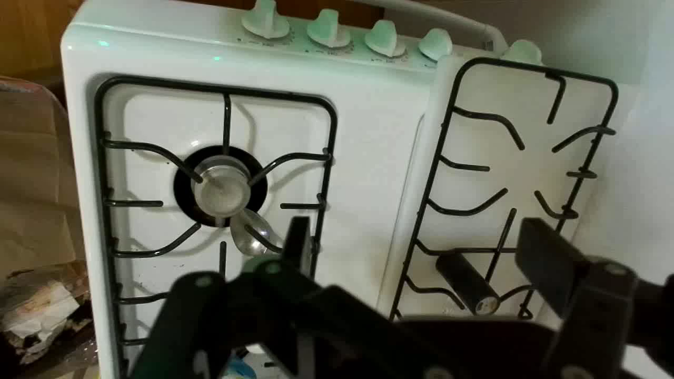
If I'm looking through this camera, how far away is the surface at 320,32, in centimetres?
about 42.1 centimetres
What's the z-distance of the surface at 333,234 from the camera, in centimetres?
about 47.9 centimetres
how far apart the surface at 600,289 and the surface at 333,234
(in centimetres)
about 38.9 centimetres
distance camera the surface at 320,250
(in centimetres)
about 48.3 centimetres
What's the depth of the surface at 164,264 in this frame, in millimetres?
about 457 millimetres
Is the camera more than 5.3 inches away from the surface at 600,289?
no
